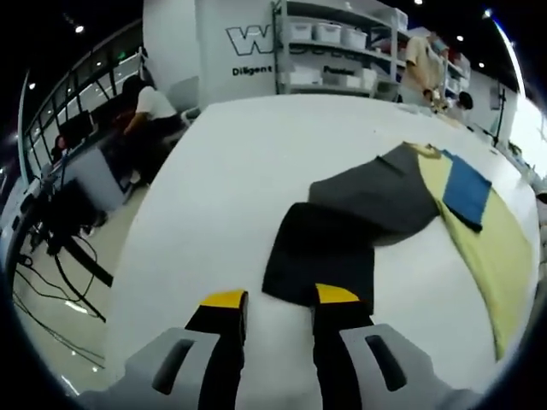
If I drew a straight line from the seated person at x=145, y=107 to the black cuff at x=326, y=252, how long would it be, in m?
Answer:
1.86
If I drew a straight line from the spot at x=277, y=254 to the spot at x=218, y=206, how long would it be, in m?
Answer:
0.10
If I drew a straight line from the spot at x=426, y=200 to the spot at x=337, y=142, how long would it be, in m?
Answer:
0.20
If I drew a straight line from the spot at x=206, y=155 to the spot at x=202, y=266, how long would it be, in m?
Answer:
0.23
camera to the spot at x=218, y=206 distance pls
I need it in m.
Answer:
0.20
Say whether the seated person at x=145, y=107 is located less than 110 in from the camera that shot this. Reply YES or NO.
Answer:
YES.
